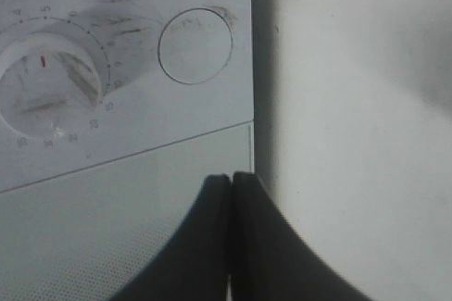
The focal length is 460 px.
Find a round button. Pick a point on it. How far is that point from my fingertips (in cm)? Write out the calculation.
Where the fingertips would meet: pixel (229, 207), depth ~ 12.0 cm
Round button: pixel (196, 47), depth ~ 20.6 cm
Ahead = object depth - fingertip depth = 20.6 - 12.0 = 8.6 cm
Right of the fingertips ~ -1.4 cm
Down from the fingertips ~ -4.9 cm
Distance = sqrt(ahead**2 + right**2 + down**2) = sqrt(8.6**2 + (-1.4)**2 + (-4.9)**2) = 10.0 cm
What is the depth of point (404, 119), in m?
0.160
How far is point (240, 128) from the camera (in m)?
0.236
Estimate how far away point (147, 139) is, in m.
0.215
